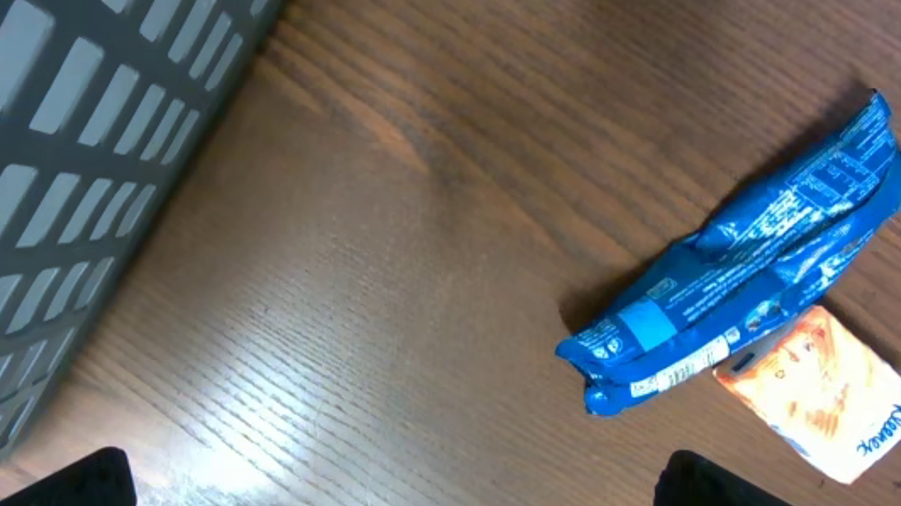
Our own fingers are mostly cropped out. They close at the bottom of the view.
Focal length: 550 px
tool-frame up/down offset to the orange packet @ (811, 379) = 7.5 cm down
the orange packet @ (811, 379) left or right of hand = right
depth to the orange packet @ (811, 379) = 24.9 cm
